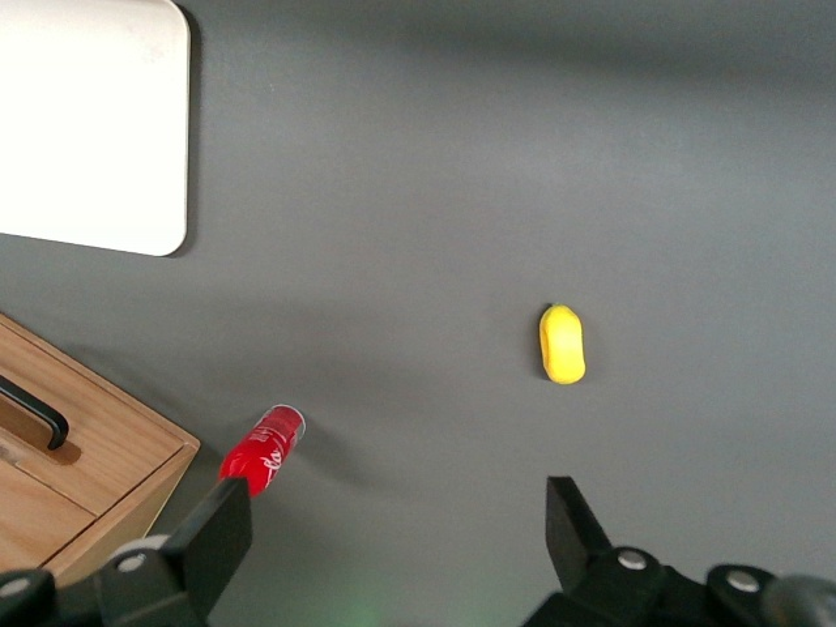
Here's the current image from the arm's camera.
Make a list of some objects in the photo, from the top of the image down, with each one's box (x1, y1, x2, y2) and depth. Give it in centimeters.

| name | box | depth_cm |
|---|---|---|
| white tray | [0, 0, 189, 255] | 53.1 |
| yellow block | [539, 304, 585, 384] | 51.2 |
| wooden drawer box | [0, 315, 200, 585] | 45.0 |
| red soda can | [219, 405, 306, 498] | 50.0 |

